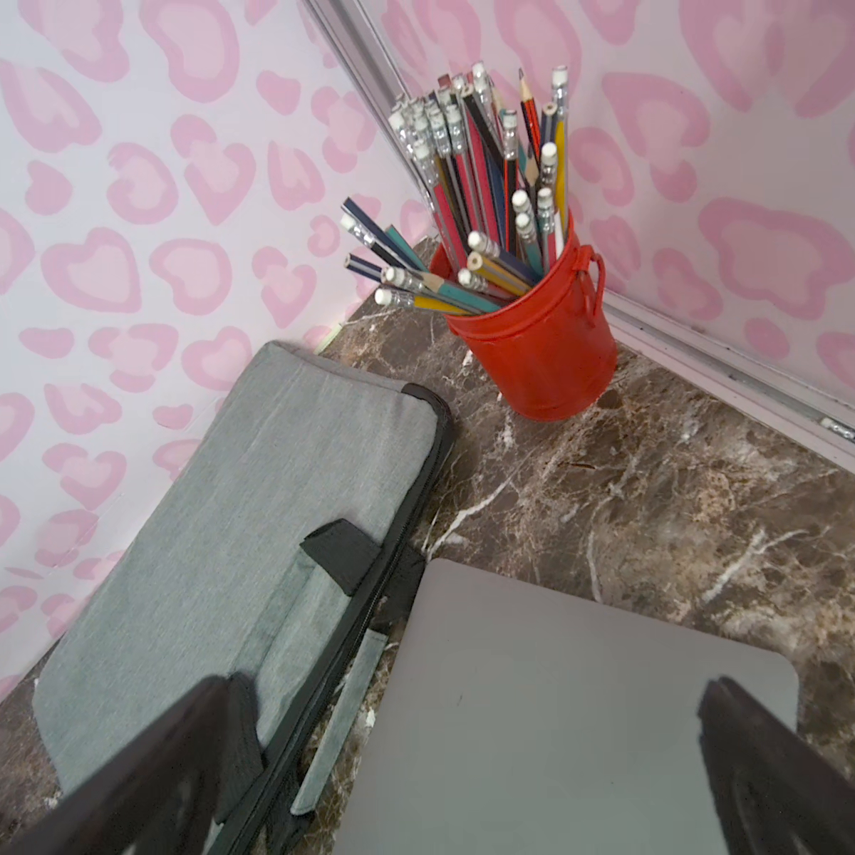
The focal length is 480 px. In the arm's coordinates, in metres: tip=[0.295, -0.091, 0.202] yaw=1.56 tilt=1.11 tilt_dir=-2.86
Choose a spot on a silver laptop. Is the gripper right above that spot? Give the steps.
Silver laptop: at (531, 746)
Where the gripper would land: (654, 737)
Offset right in the picture ≈ -0.063 m
Offset up in the picture ≈ -0.004 m
Picture right, in the arm's axes = (cos(yaw), sin(yaw)) = (cos(1.56), sin(1.56)) = (0.011, 1.000)
Picture up, in the arm's axes = (-sin(yaw), cos(yaw)) = (-1.000, 0.011)
Move = offset right × picture right + offset up × picture up = -0.063 × (0.011, 1.000) + (-0.004) × (-1.000, 0.011) = (0.003, -0.063) m
New position = tip + move = (0.295, -0.091) + (0.003, -0.063) = (0.298, -0.154) m
Length of the move = √(0.003² + (-0.063)²) = 0.063 m
Lined up (within 0.02 m)? 0.063 ≥ 0.02, so no
